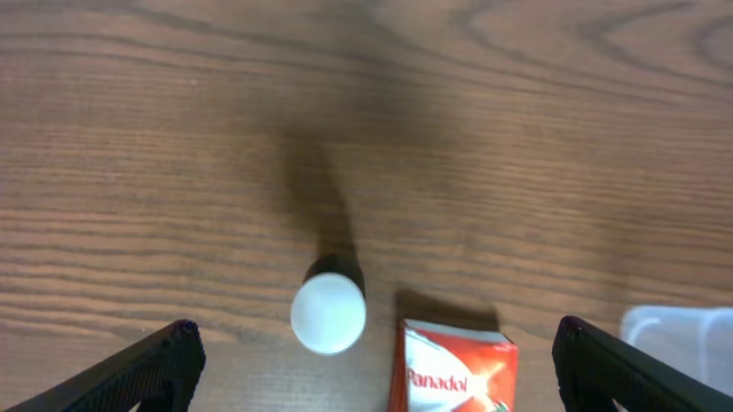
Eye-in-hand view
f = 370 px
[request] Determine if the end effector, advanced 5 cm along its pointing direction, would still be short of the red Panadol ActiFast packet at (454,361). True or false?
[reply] true
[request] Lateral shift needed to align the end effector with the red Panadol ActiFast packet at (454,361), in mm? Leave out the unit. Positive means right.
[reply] +50
